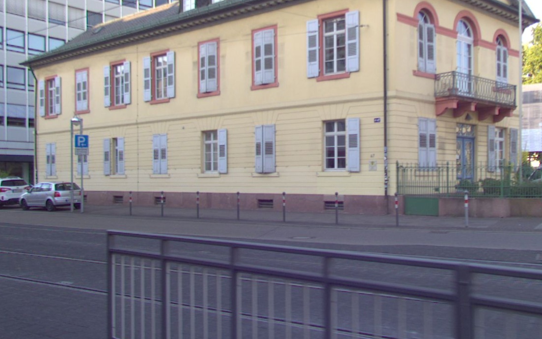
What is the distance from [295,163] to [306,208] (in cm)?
188

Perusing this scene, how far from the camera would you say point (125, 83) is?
3368 cm

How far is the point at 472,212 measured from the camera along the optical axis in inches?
632

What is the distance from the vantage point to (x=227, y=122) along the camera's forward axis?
2289 cm

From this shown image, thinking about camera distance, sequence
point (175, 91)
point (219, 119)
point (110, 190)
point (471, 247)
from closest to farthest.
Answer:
point (471, 247) < point (219, 119) < point (175, 91) < point (110, 190)

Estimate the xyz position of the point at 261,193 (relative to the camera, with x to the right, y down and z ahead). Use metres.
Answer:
(-0.38, 1.04, 21.66)

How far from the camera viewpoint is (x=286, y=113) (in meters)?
20.8

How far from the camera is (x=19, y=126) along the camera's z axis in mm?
46053

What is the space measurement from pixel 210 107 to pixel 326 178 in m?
7.25

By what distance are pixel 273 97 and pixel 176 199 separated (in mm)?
7636

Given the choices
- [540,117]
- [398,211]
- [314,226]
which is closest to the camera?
[398,211]

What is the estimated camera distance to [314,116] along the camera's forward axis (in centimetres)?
1994

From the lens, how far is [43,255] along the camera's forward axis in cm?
973

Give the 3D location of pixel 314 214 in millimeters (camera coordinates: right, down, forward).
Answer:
(1718, 1740, 19153)

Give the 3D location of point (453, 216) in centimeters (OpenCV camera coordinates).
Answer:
(628, 158, 1639)

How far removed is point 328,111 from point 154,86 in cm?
1103

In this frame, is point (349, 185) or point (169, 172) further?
point (169, 172)

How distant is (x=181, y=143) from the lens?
2485cm

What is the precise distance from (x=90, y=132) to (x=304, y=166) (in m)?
15.3

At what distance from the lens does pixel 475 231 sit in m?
12.9

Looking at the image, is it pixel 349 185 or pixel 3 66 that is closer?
pixel 349 185

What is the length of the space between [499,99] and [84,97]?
909 inches

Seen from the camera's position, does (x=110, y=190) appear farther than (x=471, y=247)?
Yes
